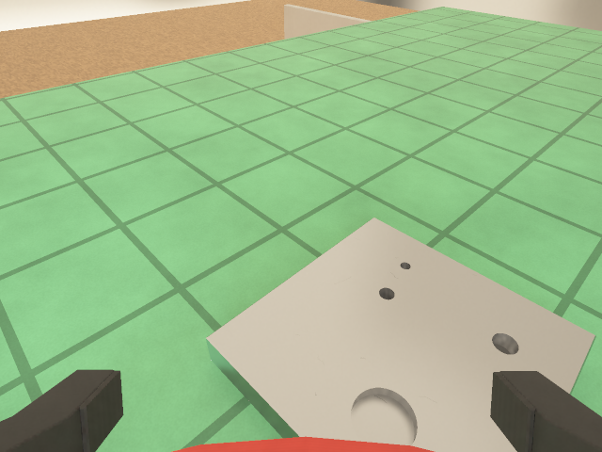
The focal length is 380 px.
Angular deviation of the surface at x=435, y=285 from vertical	90 deg
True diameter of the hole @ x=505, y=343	0.3 inches
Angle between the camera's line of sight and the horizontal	39 deg
